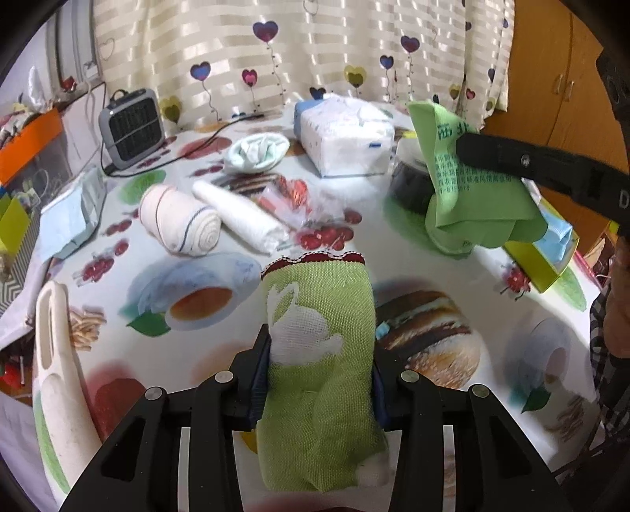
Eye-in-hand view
further back: the tissue pack at pixel (347, 138) or the grey heater at pixel (132, 128): The grey heater.
distance from camera to the striped rolled bandage at pixel (181, 221): 16 centimeters.
depth margin the balled sock at pixel (256, 152) over the white rolled cloth at pixel (240, 217): 6 centimeters.
the white rabbit at pixel (319, 339) camera range: 9 centimeters.
Euclidean the tissue pack at pixel (347, 138)–the white rabbit at pixel (319, 339): 21 centimeters.
the balled sock at pixel (256, 152) → the point at (272, 198) length: 8 centimeters.
the grey heater at pixel (132, 128) → the striped rolled bandage at pixel (181, 221) length: 32 centimeters.
camera depth of the point at (365, 446): 7 centimeters.
